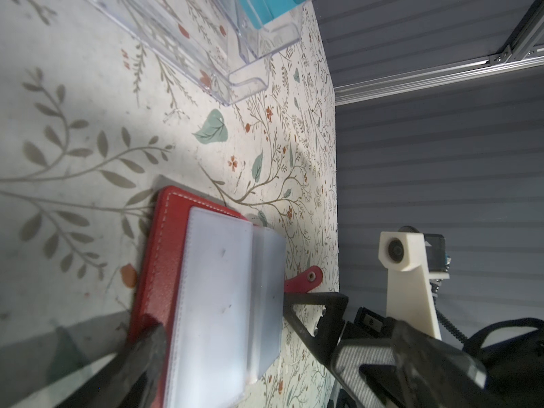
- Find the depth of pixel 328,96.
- 57.6 cm
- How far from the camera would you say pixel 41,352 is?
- 6.6 cm
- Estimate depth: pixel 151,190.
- 10.1 cm
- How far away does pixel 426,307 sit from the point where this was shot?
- 18.2 cm
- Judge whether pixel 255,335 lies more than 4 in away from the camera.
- yes
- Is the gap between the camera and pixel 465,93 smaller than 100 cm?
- yes
